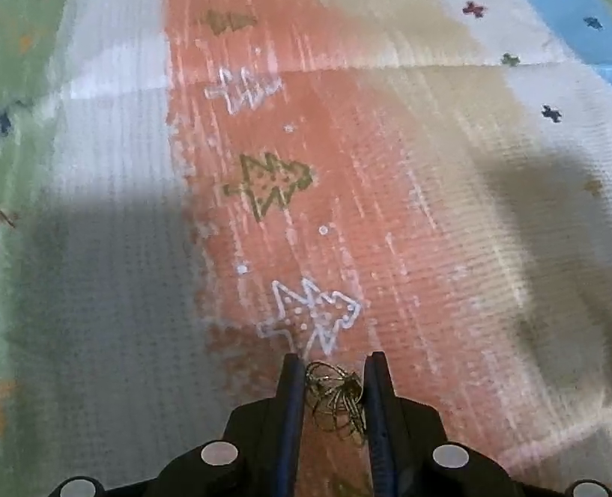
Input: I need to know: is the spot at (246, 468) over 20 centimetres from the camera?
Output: no
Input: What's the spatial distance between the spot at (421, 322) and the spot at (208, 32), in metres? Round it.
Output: Around 0.22 metres, point to point.
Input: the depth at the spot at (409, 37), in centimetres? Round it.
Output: I'd estimate 28 centimetres.
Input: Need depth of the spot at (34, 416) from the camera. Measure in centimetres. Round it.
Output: 15 centimetres from the camera.
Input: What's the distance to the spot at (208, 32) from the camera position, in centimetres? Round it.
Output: Roughly 27 centimetres.
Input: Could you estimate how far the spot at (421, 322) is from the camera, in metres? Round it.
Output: That's 0.19 metres.
